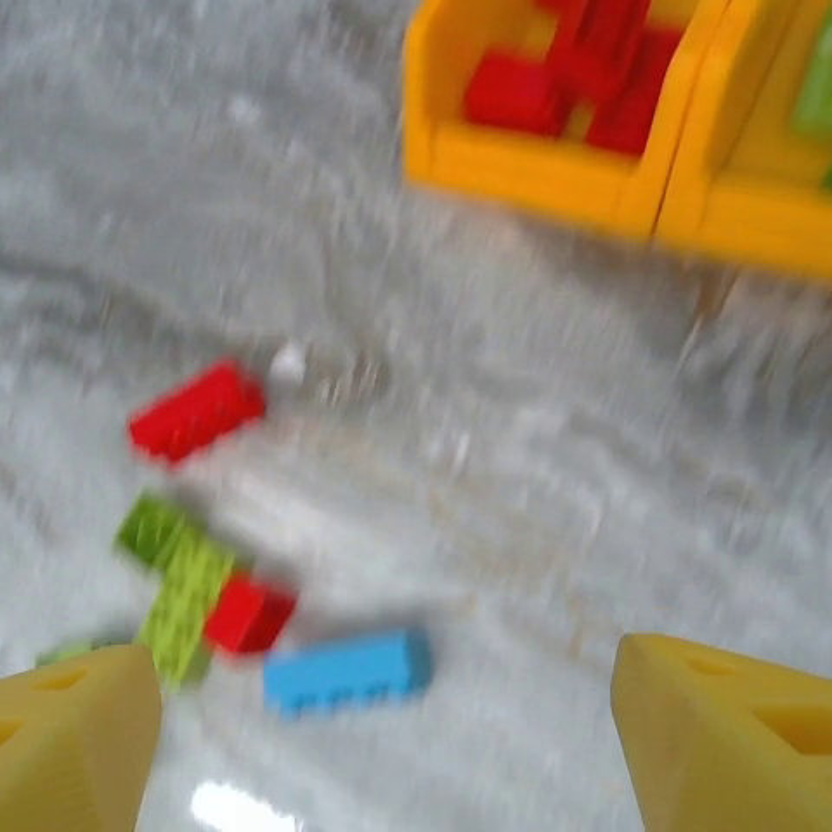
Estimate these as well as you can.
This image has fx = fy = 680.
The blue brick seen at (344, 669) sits 18.5 cm from the gripper's fingertips.
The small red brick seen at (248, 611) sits 20.7 cm from the gripper's fingertips.
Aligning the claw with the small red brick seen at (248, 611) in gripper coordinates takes 5.5 cm to the left and 12.5 cm down.
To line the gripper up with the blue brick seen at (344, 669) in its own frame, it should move 1.3 cm to the left and 13.2 cm down.
